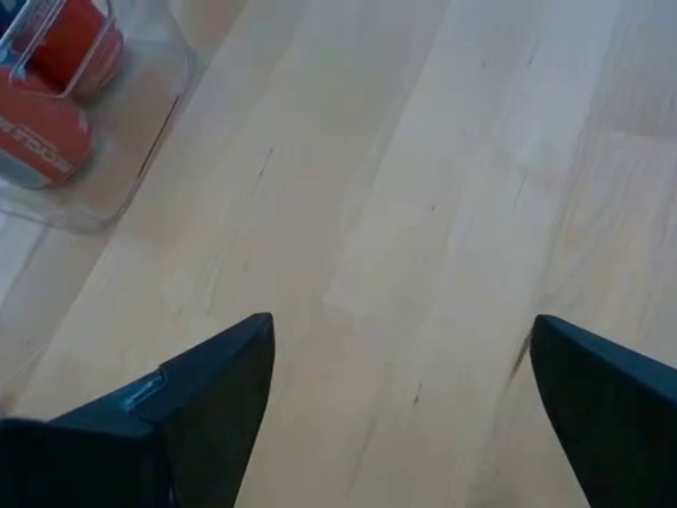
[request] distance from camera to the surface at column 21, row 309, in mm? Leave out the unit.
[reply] 266
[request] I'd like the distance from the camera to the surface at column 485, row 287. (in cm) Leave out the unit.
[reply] 21.6
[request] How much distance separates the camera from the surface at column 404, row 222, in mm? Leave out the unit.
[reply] 236
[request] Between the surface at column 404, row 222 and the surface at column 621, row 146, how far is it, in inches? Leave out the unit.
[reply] 4.5
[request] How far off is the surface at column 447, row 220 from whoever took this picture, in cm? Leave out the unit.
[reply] 23.1
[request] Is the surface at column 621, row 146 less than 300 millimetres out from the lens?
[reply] yes
